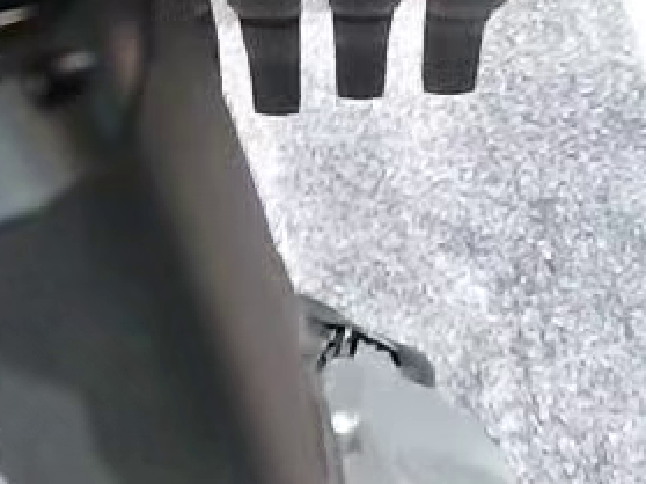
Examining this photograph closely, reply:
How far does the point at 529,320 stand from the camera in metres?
0.595

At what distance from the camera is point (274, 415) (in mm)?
88

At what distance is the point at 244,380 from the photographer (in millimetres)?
82

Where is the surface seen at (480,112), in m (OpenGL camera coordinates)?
(0.140, 0.118, -0.619)

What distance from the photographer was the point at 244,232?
0.080 metres

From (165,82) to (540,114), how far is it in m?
0.600

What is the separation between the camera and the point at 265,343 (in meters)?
0.085

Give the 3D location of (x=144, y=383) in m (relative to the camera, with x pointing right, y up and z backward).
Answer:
(-0.018, -0.014, -0.073)

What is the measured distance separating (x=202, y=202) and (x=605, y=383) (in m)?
0.580

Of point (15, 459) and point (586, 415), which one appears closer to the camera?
point (15, 459)

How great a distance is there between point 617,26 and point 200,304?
65.5 cm

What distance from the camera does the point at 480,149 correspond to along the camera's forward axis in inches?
24.20

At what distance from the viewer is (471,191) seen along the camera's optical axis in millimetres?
610

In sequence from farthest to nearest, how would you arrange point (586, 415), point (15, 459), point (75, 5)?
point (586, 415), point (15, 459), point (75, 5)

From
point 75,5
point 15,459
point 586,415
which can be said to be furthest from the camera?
point 586,415

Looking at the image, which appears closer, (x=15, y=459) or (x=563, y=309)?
(x=15, y=459)

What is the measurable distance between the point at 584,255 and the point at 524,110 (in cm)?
13.6

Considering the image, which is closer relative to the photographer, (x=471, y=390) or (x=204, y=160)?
(x=204, y=160)

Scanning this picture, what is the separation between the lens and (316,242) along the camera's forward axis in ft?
1.987

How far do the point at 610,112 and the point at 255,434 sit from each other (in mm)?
609

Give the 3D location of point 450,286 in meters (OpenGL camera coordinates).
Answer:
(0.105, -0.034, -0.599)

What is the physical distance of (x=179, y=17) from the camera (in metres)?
0.066
